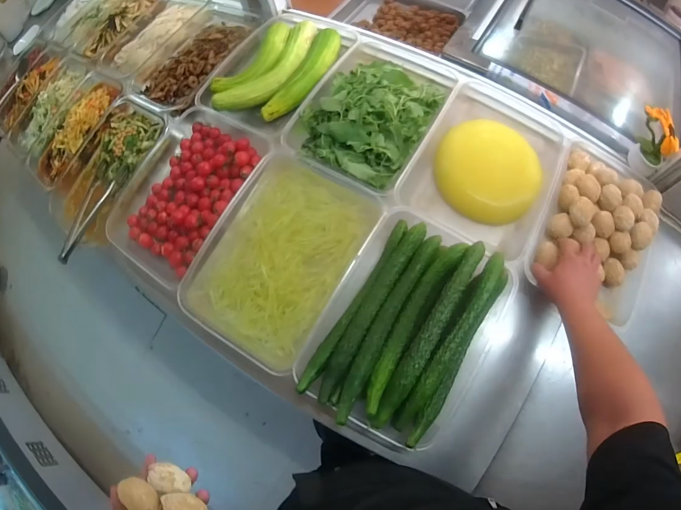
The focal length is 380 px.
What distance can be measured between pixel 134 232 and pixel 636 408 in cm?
90.6

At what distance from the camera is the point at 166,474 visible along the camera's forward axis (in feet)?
1.174

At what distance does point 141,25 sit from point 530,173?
3.918ft

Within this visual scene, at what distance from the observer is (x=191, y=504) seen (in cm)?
33.8

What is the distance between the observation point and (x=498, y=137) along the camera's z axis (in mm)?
720

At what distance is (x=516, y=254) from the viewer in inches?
25.32

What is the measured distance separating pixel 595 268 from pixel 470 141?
364mm

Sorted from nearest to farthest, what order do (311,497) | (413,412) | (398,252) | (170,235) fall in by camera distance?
(311,497)
(413,412)
(398,252)
(170,235)

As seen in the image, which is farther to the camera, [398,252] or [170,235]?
[170,235]

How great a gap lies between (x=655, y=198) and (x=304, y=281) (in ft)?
2.414

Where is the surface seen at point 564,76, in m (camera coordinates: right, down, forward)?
(0.655, -0.526, 0.875)

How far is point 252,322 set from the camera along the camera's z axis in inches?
24.90

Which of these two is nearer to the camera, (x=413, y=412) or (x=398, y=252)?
(x=413, y=412)

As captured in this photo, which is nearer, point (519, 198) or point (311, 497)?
point (311, 497)

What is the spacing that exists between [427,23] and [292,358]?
90.9cm

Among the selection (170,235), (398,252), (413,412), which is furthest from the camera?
(170,235)

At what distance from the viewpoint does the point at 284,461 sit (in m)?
1.344

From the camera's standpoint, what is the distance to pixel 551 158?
26.21 inches

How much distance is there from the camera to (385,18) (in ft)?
2.924

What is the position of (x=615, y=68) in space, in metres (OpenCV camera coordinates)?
(0.962, -0.657, 0.948)

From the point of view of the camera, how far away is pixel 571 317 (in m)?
0.459

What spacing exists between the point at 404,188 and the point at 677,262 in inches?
27.33

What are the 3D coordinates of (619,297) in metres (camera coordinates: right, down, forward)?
(0.553, 0.093, 0.599)
